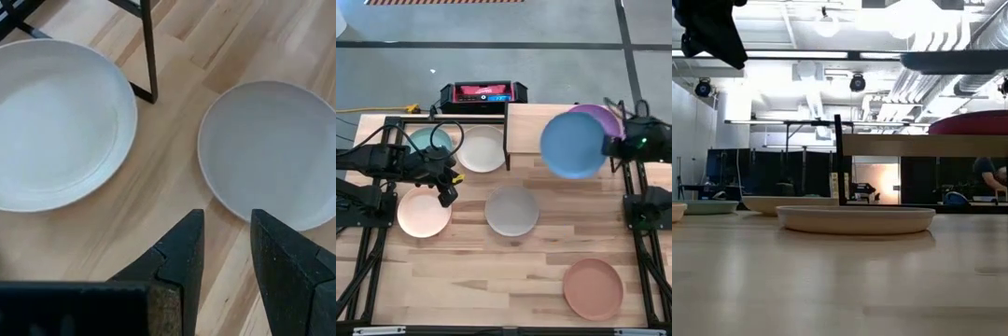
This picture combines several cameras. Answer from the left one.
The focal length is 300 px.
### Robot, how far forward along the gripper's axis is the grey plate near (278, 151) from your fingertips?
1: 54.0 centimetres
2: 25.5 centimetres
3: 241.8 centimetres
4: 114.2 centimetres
2

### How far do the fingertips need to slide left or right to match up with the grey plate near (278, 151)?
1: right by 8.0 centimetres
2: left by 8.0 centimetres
1

